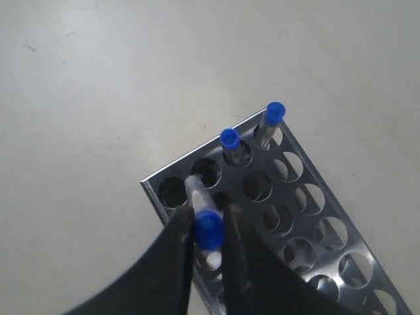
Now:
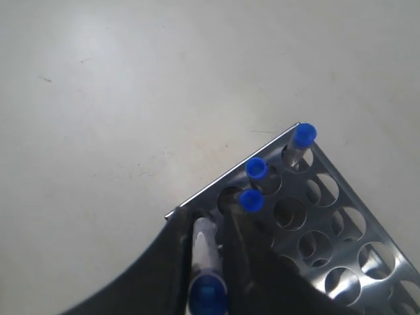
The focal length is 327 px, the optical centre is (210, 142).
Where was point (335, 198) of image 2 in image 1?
[299, 175]
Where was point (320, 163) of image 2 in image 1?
[288, 142]
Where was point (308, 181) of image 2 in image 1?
[277, 161]
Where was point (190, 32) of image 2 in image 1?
[177, 16]
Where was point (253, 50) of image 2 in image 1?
[237, 39]
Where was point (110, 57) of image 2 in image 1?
[98, 32]
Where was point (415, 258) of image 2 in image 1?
[369, 241]
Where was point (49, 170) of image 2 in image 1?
[28, 137]
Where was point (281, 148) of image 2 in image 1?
[253, 128]
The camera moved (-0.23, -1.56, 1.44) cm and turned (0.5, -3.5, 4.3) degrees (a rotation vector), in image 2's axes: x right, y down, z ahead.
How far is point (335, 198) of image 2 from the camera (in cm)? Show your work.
In image 1: (299, 175)
Lens distortion: small
Without the rotation = (299, 175) rotated by (-0.5, 3.5, -4.3) degrees = (323, 171)
Shift in y = 171 - 198 = -27 px
Pixels from centre = 171 - 142 = 29 px
Depth = (focal length * move down - pixels from centre * move ahead) / shift = (327 * (-1.56) - 29 * 1.44) / (-27) = (-510.12 - 41.76) / (-27) = -551.88 / (-27) = 20.4 cm
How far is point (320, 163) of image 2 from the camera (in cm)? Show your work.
In image 1: (288, 142)
Lens distortion: small
Without the rotation = (288, 142) rotated by (-0.5, 3.5, -4.3) degrees = (309, 138)
Shift in y = 138 - 163 = -25 px
Pixels from centre = 138 - 142 = -4 px
Depth = (focal length * move down - pixels from centre * move ahead) / shift = (327 * (-1.56) - (-4) * 1.44) / (-25) = (-510.12 - (-5.76)) / (-25) = -504.36 / (-25) = 20.2 cm
